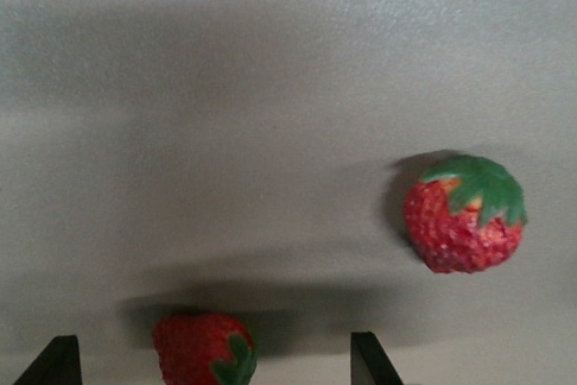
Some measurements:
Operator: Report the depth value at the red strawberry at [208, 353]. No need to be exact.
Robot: Roughly 15cm
